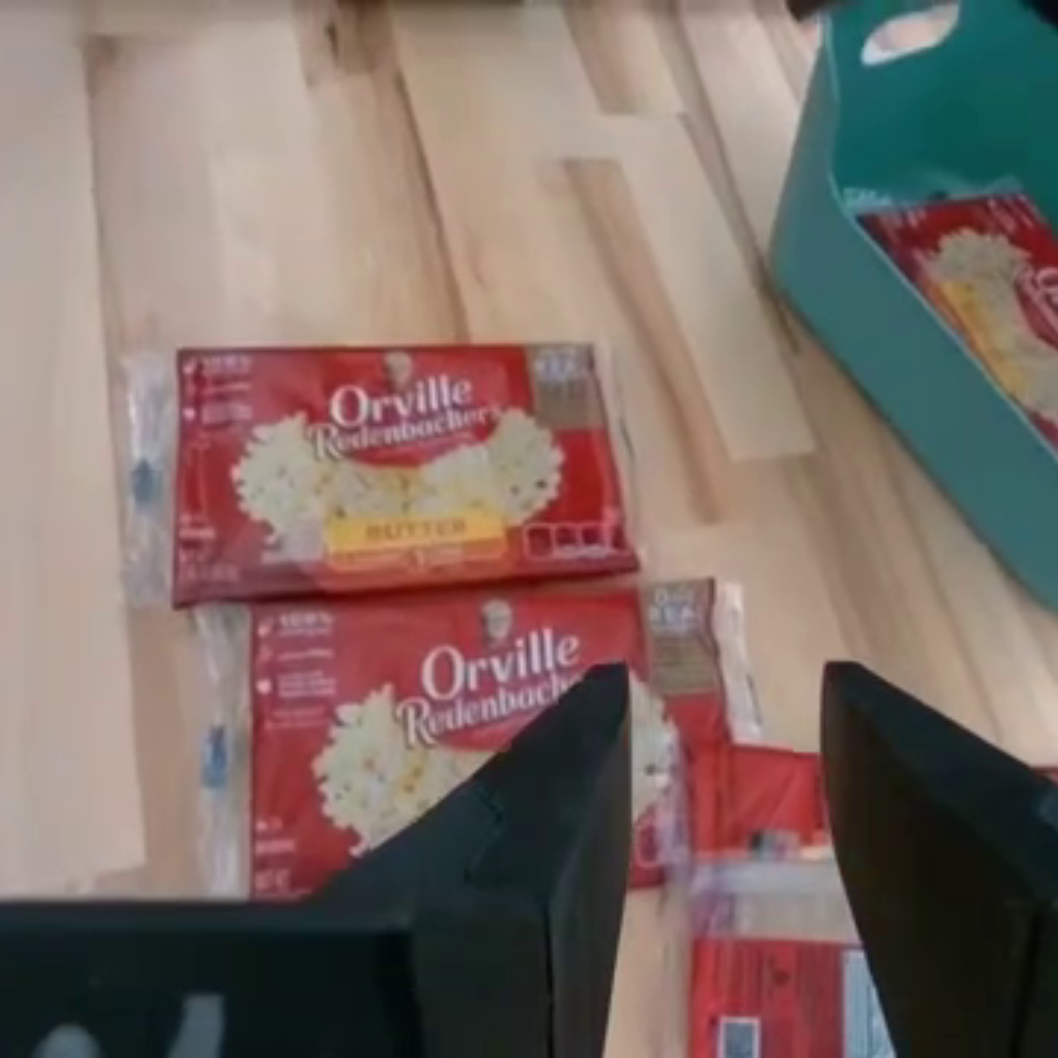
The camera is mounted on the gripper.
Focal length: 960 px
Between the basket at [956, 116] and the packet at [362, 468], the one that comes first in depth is the packet.
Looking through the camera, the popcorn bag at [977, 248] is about 43.4 cm away.
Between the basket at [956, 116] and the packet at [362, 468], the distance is 33.2 cm.
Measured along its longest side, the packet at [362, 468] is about 18.1 cm.
